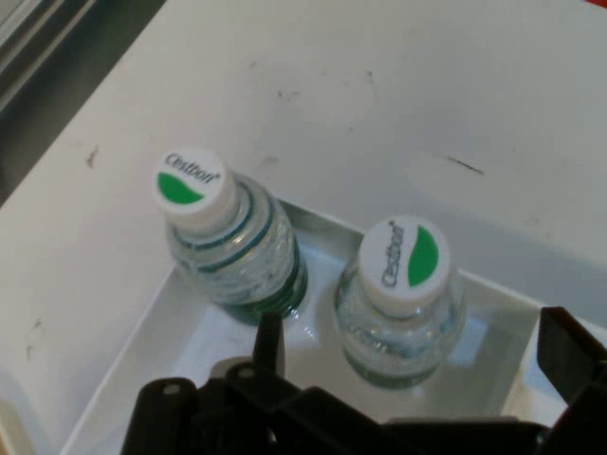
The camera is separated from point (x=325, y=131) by 17.3 inches.
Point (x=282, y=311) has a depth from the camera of 13.3 inches.
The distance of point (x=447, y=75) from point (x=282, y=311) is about 9.0 inches.
